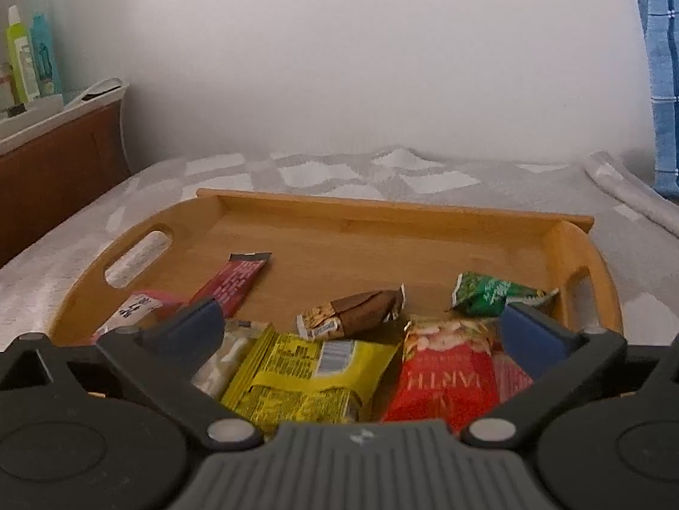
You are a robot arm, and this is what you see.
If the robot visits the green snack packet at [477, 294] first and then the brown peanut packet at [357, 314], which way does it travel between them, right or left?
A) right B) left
B
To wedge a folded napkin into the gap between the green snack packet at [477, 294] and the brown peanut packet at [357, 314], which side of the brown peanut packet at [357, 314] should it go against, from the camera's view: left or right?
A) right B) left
A
